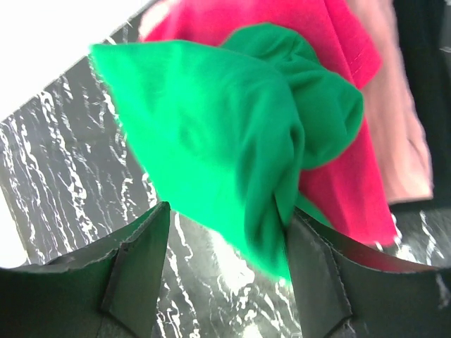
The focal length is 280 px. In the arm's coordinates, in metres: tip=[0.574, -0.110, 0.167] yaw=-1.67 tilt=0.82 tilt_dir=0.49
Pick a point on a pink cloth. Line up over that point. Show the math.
Pink cloth: at (345, 188)
Going straight down, the gripper lands at: (306, 161)
Gap right in the image ≈ 0.051 m
Gap up in the image ≈ 0.001 m
Image right, in the arm's axes = (cos(yaw), sin(yaw)) = (cos(-1.67), sin(-1.67)) = (-0.099, -0.995)
Image up, in the arm's axes = (-sin(yaw), cos(yaw)) = (0.995, -0.099)
Move = gap right * image right + gap up * image up = 0.051 * (-0.099, -0.995) + 0.001 * (0.995, -0.099) = (-0.004, -0.051) m
Goal = tip + move = (0.574, -0.110) + (-0.004, -0.051) = (0.570, -0.161) m
Length of the move = sqrt((-0.004)^2 + (-0.051)^2) = 0.051 m
Lined up already (within 0.02 m)? 0.051 >= 0.02, so no
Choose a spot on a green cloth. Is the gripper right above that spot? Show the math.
Green cloth: at (224, 124)
Going straight down, the gripper lands at: (306, 161)
Gap right in the image ≈ 0.003 m
Gap up in the image ≈ 0.044 m
Image right, in the arm's axes = (cos(yaw), sin(yaw)) = (cos(-1.67), sin(-1.67)) = (-0.099, -0.995)
Image up, in the arm's axes = (-sin(yaw), cos(yaw)) = (0.995, -0.099)
Move = gap right * image right + gap up * image up = 0.003 * (-0.099, -0.995) + 0.044 * (0.995, -0.099) = (0.043, -0.007) m
Goal = tip + move = (0.574, -0.110) + (0.043, -0.007) = (0.617, -0.117) m
Length of the move = sqrt(0.043^2 + (-0.007)^2) = 0.044 m
Lined up (within 0.02 m)? 0.044 >= 0.02, so no
